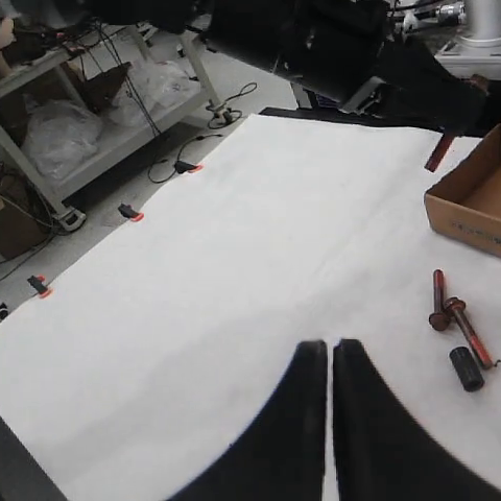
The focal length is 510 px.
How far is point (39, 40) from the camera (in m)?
2.112
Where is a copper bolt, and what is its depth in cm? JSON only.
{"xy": [438, 318], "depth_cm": 46.3}
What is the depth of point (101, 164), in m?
2.484
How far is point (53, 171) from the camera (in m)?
2.392
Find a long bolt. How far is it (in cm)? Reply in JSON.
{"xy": [455, 305], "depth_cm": 47.0}
